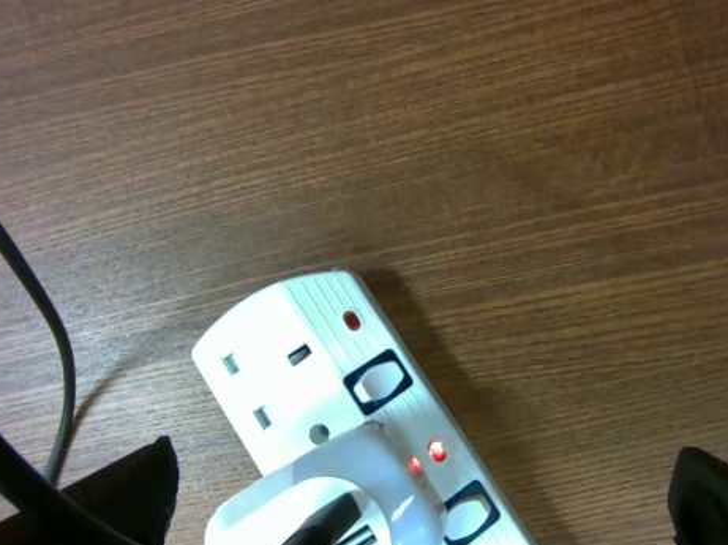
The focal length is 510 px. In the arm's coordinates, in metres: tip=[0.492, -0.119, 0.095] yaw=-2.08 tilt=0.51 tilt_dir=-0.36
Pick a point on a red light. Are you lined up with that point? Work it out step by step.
Red light: at (438, 452)
Where the gripper would land: (446, 401)
Error right in the picture ~ -0.002 m
Error up in the picture ~ -0.016 m
Picture right, in the arm's axes = (cos(yaw), sin(yaw)) = (cos(-2.08), sin(-2.08)) = (-0.487, -0.873)
Picture up, in the arm's axes = (-sin(yaw), cos(yaw)) = (0.873, -0.487)
Move = error right * picture right + error up * picture up = -0.002 * (-0.487, -0.873) + (-0.016) * (0.873, -0.487) = (-0.013, 0.010) m
Goal = tip + move = (0.492, -0.119) + (-0.013, 0.010) = (0.479, -0.109) m
Distance to move = sqrt((-0.013)**2 + 0.010**2) = 0.016 m
Lined up (within 0.02 m)? 0.016 < 0.02, so yes
